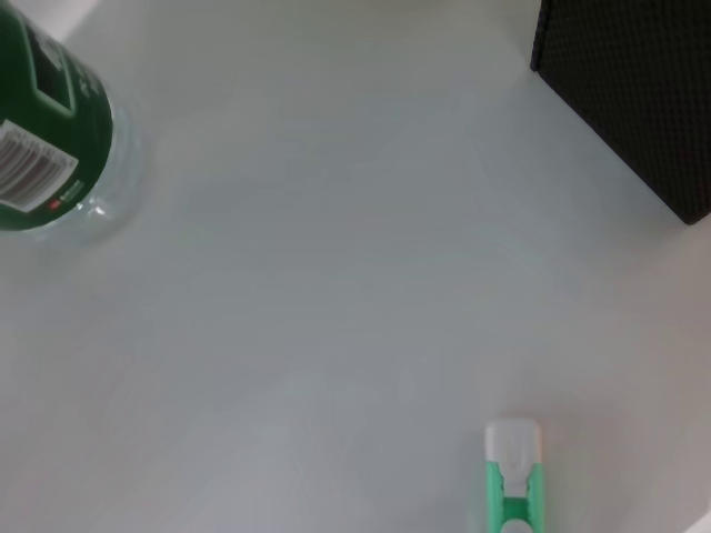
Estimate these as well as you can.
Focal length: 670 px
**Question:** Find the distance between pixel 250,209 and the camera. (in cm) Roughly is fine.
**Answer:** roughly 22cm

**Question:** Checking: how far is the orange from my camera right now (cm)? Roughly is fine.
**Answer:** no orange in this image

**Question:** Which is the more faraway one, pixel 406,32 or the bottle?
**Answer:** pixel 406,32

